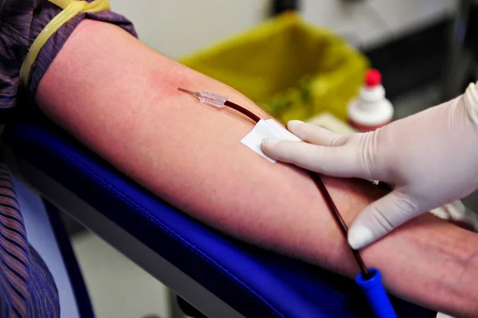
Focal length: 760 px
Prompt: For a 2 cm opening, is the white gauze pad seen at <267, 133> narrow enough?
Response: No.

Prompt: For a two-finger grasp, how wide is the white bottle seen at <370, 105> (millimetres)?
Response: 48 mm.

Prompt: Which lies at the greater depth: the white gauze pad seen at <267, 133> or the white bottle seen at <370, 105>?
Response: The white bottle.

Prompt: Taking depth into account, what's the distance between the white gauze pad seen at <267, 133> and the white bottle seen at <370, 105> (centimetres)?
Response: 29.8 cm.

